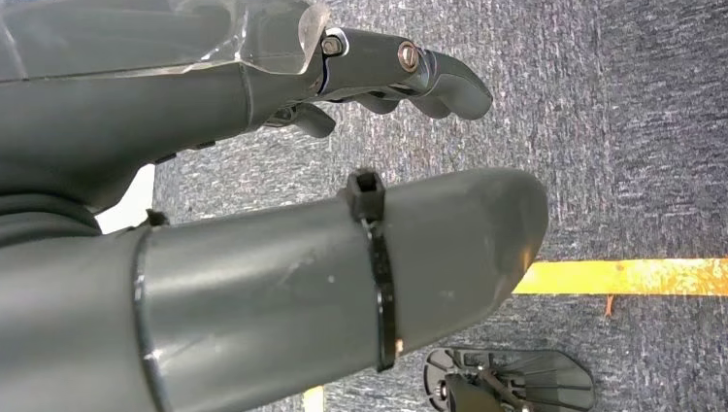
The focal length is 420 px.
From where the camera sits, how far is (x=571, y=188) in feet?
1.785

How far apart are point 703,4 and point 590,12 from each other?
12.4 cm

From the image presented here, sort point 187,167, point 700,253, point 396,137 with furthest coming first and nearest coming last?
point 187,167, point 396,137, point 700,253

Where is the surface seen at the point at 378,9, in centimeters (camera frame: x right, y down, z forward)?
(2.6, -35.2, 75.0)

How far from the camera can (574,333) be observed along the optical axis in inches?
20.51

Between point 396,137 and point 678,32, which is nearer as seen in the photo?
point 678,32

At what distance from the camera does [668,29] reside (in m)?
0.505

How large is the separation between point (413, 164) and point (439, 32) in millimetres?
219

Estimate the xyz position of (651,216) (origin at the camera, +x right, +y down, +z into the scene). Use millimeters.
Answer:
(349, 12, 490)

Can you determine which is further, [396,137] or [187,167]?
[187,167]

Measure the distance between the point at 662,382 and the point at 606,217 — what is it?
7.90 inches

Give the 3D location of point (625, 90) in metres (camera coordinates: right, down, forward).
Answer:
(0.336, -0.148, 0.522)

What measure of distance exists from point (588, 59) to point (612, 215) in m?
0.212

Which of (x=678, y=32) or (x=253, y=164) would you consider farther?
(x=253, y=164)

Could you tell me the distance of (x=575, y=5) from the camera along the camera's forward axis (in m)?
0.568

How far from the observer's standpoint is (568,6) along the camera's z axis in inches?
22.56

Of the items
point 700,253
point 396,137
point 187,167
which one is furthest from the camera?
point 187,167

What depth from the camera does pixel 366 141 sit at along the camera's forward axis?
29.18 inches

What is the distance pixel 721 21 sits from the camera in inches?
18.84

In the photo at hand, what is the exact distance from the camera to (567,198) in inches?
21.46

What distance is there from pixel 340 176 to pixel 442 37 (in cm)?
29.3

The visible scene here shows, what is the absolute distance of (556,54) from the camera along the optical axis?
1.881 feet

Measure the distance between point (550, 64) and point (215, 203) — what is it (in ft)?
2.425
